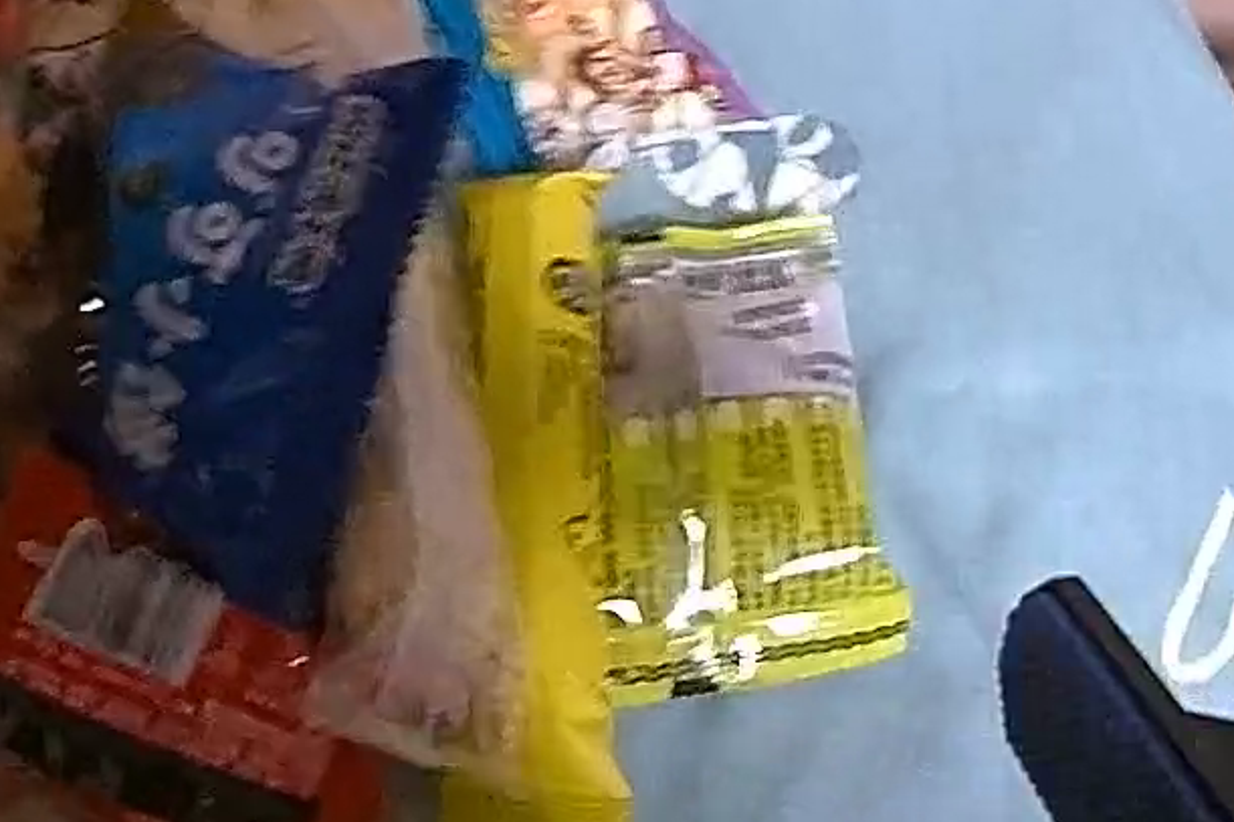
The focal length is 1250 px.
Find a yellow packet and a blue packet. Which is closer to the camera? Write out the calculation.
Yellow packet: at (532, 229), depth ≈ 24.8 cm
Blue packet: at (263, 192), depth ≈ 19.8 cm
Comparison: 19.8 < 24.8
Answer: blue packet
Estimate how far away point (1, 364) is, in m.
0.210
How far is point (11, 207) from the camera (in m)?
0.190
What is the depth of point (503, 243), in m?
0.246
